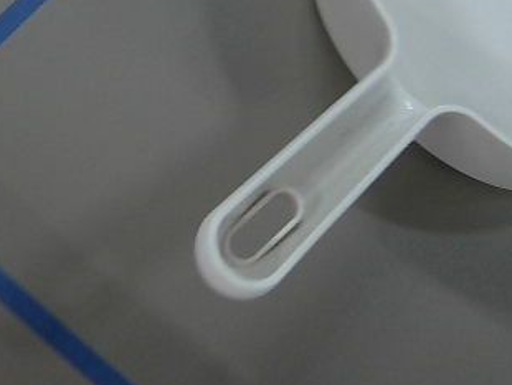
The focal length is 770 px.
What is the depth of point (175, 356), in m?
0.33
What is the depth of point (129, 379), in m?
0.32
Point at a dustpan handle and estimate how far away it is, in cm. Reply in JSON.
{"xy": [321, 171], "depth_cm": 31.3}
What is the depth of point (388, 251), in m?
0.36
